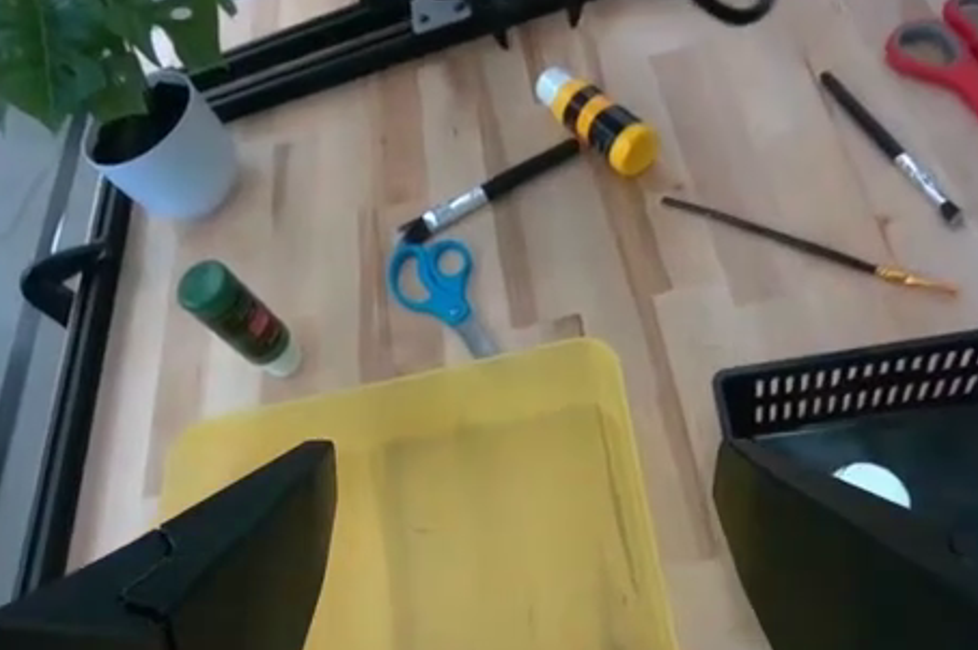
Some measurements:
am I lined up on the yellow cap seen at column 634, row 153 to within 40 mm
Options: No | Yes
No
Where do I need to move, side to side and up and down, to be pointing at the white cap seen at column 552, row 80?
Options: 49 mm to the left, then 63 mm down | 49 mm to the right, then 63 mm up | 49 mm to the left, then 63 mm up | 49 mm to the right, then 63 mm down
49 mm to the right, then 63 mm up
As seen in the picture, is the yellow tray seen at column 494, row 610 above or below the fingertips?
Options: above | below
below
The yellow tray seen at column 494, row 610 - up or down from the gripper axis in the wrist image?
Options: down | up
down
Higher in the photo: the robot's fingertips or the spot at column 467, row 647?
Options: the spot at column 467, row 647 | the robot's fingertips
the robot's fingertips
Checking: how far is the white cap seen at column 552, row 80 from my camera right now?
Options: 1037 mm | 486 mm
486 mm
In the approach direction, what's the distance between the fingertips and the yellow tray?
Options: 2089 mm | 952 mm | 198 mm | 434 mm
198 mm
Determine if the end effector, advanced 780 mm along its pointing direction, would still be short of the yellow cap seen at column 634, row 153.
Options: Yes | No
No
